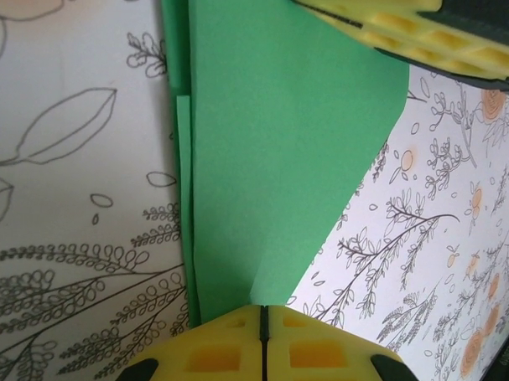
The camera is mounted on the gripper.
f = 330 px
tool-frame planar end effector move to the paper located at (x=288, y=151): right by 1 cm; up by 5 cm
